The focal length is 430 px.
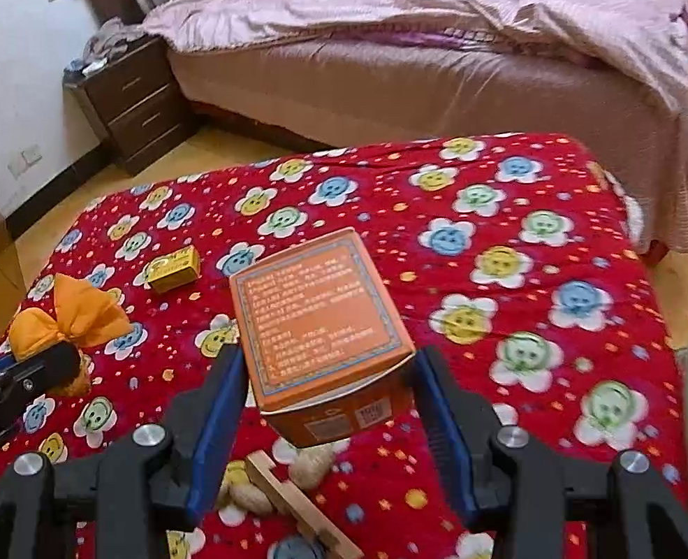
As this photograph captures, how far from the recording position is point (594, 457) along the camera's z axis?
17.5cm

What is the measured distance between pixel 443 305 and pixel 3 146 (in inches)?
83.92

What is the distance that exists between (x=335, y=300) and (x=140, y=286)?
0.938ft

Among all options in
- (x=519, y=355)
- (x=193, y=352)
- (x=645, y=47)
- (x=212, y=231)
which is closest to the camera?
(x=519, y=355)

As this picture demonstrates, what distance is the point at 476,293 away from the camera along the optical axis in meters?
0.26

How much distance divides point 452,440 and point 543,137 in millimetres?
363

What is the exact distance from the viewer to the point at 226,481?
0.20m

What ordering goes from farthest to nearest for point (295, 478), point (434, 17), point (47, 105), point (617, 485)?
point (47, 105) > point (434, 17) > point (295, 478) > point (617, 485)

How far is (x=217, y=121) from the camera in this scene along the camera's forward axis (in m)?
1.76

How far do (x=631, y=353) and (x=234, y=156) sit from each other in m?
1.61

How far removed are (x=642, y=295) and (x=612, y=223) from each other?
7.1 cm

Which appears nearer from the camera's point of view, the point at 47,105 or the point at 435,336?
the point at 435,336

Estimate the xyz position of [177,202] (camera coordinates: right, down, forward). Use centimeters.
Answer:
(-17.4, -7.9, 42.1)

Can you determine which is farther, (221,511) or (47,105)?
(47,105)

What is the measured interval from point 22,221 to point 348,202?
82.24 inches

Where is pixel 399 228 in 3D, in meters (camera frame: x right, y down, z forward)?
(0.042, -0.038, 0.319)

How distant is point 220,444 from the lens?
0.09m

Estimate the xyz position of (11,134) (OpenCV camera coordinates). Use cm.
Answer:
(-155.4, -64.7, 147.2)

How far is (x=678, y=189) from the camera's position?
611 mm

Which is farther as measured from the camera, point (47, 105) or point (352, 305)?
point (47, 105)

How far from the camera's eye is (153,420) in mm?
249

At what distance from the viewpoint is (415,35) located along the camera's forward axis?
87.2 centimetres

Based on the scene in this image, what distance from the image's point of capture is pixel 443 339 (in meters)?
0.25
